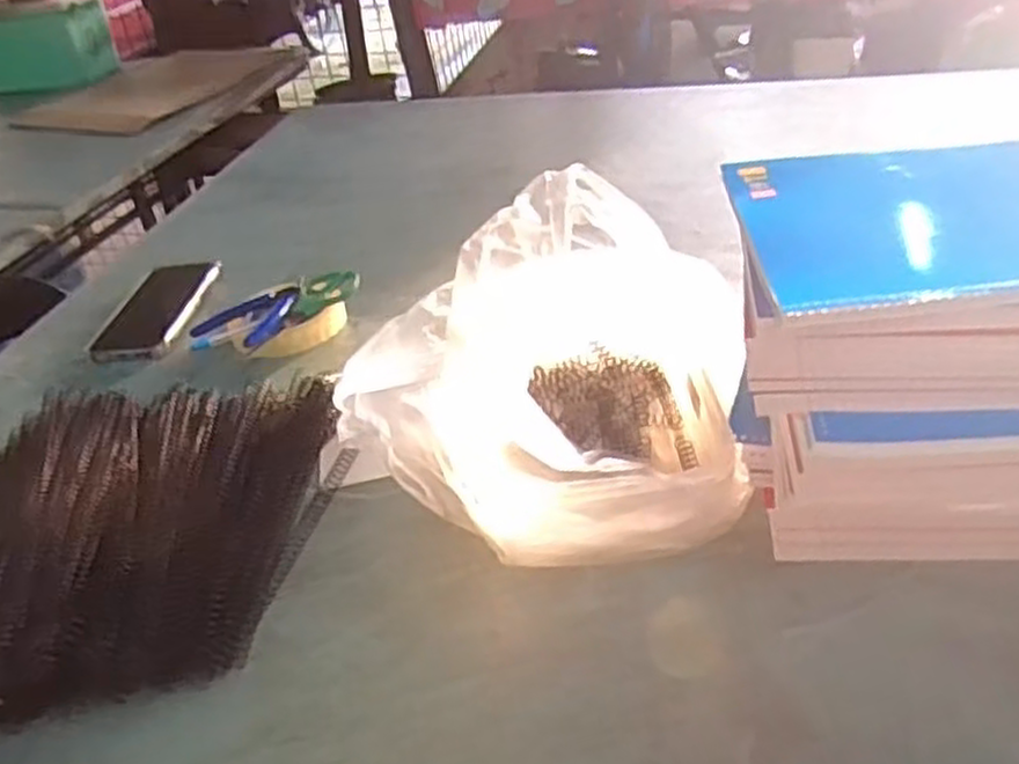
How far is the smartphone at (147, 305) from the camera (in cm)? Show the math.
Edges: (90, 358), (221, 264)
Actual size across the view ≈ 16.4 cm
Apparent size = sqrt((221 - 90)^2 + (358 - 264)^2) = 161 px
Focal length ≈ 890 px
Depth = focal length * actual size / apparent size = 890 * 16.4 / 161 = 90.7 cm
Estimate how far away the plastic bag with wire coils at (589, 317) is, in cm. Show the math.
Edges: (441, 284), (734, 524)
Actual size across the view ≈ 27.0 cm
Apparent size = sqrt((734 - 441)^2 + (524 - 284)^2) = 379 px
Depth = focal length * actual size / apparent size = 890 * 27.0 / 379 = 63.4 cm
